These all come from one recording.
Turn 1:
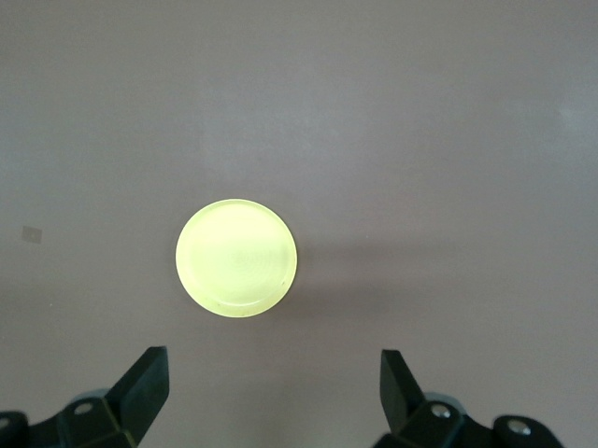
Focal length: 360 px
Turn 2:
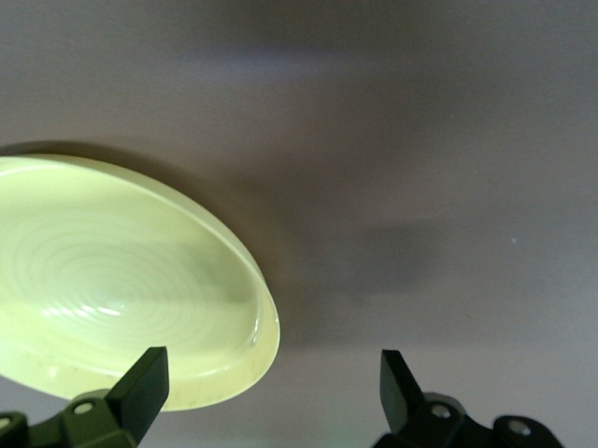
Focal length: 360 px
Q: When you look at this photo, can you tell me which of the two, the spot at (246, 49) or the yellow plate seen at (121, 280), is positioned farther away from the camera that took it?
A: The yellow plate seen at (121, 280).
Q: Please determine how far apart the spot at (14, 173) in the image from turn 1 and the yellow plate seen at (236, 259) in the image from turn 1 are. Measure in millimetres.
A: 367 mm.
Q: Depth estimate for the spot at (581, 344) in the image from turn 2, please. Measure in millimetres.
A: 215 mm.
